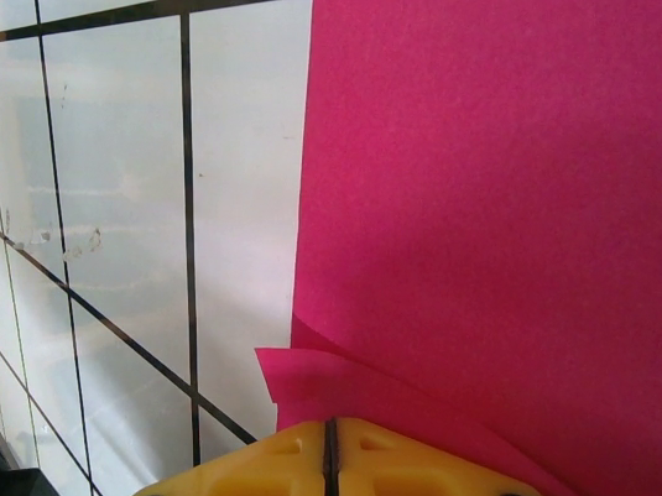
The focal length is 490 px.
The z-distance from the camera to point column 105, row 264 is 6.6 in.
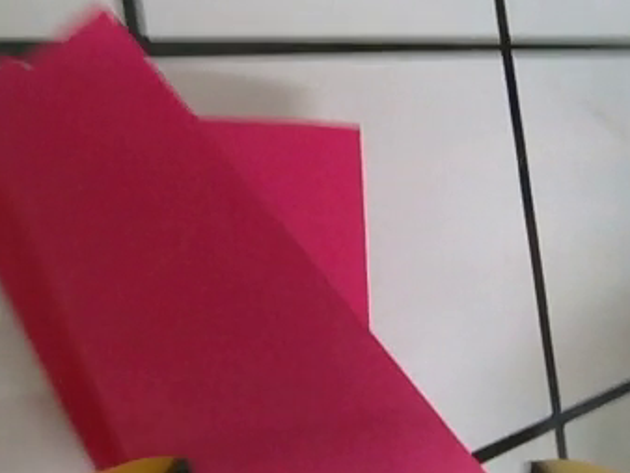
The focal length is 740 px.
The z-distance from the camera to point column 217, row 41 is 5.7 in.
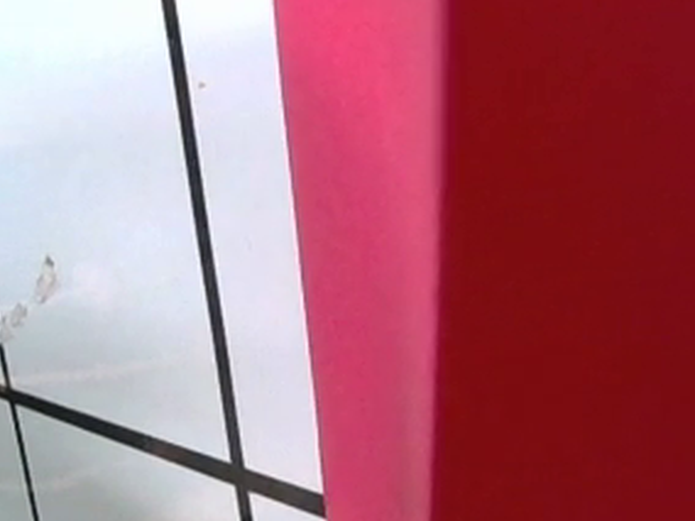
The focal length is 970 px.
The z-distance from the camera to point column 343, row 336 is 4.9 in.
